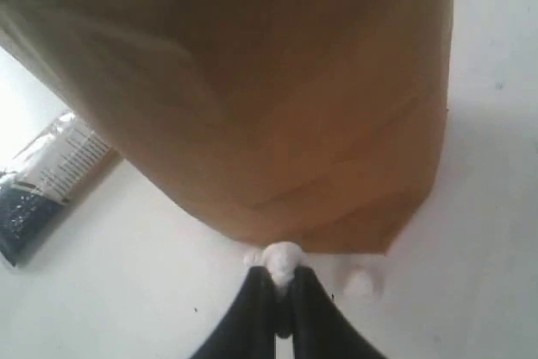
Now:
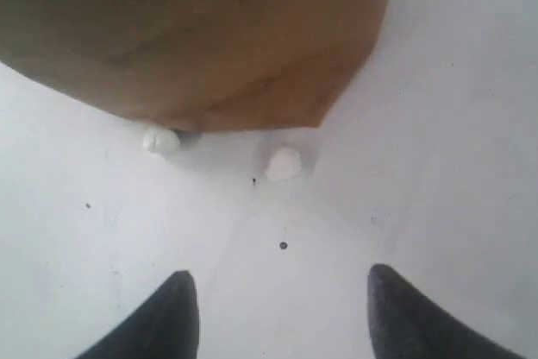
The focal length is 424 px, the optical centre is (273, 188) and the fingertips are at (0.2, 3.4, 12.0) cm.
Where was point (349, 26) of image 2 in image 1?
[413, 178]
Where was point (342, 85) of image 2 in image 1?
[405, 220]
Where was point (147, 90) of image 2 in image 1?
[265, 223]
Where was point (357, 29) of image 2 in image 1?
[418, 179]
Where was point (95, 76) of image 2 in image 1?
[235, 213]
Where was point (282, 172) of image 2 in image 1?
[358, 292]
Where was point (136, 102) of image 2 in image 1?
[251, 230]
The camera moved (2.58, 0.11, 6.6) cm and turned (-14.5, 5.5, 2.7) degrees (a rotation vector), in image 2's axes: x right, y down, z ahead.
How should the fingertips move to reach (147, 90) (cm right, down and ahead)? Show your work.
In image 1: (265, 223)
Lens distortion: small
Without the rotation = (265, 223) rotated by (14.5, -5.5, -2.7) degrees = (223, 116)
Shift in x = 223 − 147 = 76 px
Pixels from centre = 223 − 273 = -50 px
Depth = (focal length × move right − pixels from centre × move ahead) / shift = (424 × 2.58 − (-50) × 6.6) / 76 = (1093.92 − (-330)) / 76 = 1423.92 / 76 = 18.7 cm
Right of the camera = (x − centre x) × depth / focal length = (147 − 273) × 18.7 / 424 = -5.6 cm
Down from the camera = (y − centre y) × depth / focal length = (90 − 188) × 18.7 / 424 = -4.3 cm
From the fingertips = (right, down, depth) − fingertips = (-5.6, -4.3, 18.7) − (0.2, 3.4, 12.0) = (-5.8, -7.7, 6.7) cm
If I closed now, would that point be between the fingertips? no
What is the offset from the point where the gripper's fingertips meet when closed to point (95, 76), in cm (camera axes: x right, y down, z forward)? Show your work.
In image 1: (235, 213)
Lens distortion: small
Without the rotation = (235, 213) rotated by (14.5, -5.5, -2.7) degrees = (191, 107)
Shift in x = 191 − 95 = 96 px
Pixels from centre = 191 − 273 = -82 px
Depth = (focal length × move right − pixels from centre × move ahead) / shift = (424 × 2.58 − (-82) × 6.6) / 96 = (1093.92 − (-541.2)) / 96 = 1635.12 / 96 = 17.0 cm
Right of the camera = (x − centre x) × depth / focal length = (95 − 273) × 17.0 / 424 = -7.1 cm
Down from the camera = (y − centre y) × depth / focal length = (76 − 188) × 17.0 / 424 = -4.5 cm
From the fingertips = (right, down, depth) − fingertips = (-7.1, -4.5, 17.0) − (0.2, 3.4, 12.0) = (-7.3, -7.9, 5.0) cm
If I closed now, would that point be between the fingertips? no
